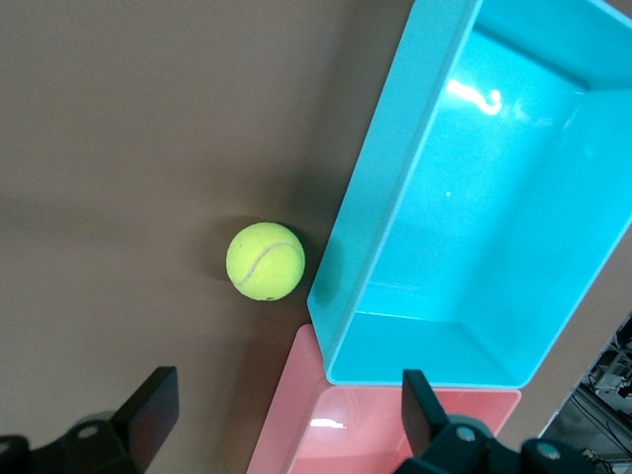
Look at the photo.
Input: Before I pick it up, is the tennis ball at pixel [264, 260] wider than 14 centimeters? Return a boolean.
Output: False
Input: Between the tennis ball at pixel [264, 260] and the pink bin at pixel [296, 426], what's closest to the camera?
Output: The tennis ball
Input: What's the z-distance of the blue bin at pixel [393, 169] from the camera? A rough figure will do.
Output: Approx. 27 centimeters
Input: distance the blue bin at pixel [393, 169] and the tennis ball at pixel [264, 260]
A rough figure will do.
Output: Approx. 12 centimeters
